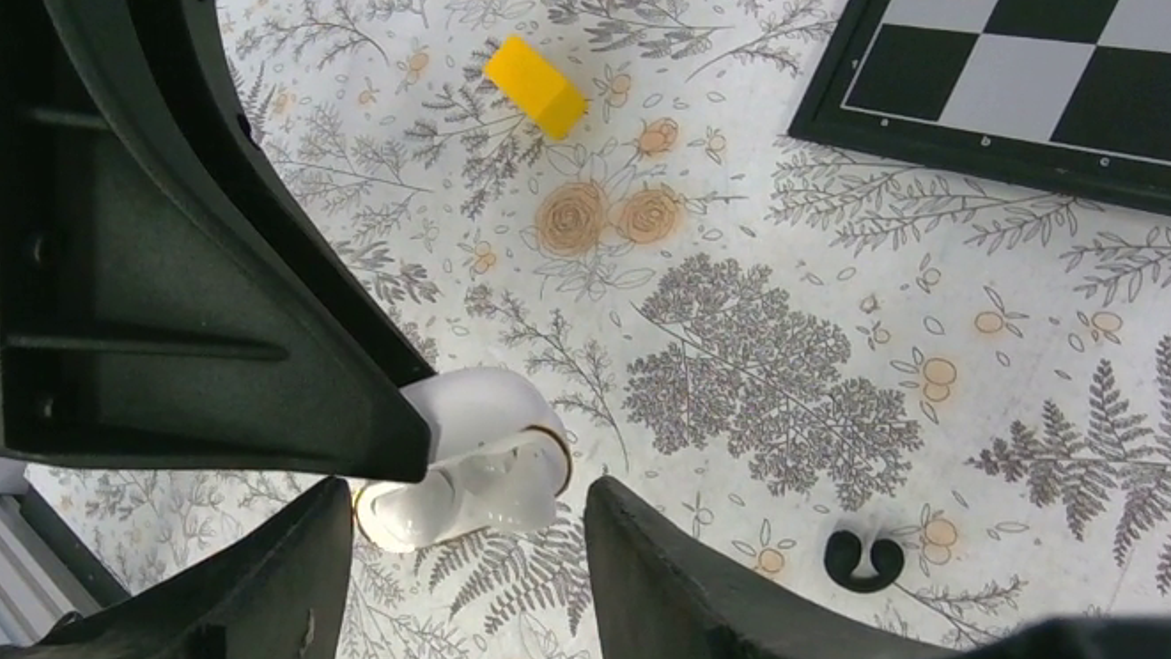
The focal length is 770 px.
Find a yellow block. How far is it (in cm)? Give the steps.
Location: (544, 94)
Endpoints: (498, 50), (573, 122)
Apparent size = √((573 - 498)² + (122 - 50)²) = 104 px
Real size ≈ 5.5 cm
Distance from the camera = focal length × real size / apparent size = 770 × 5.5 / 104 = 40.7 cm
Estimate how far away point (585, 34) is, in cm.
39.8
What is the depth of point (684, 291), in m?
0.35
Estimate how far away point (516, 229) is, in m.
0.40
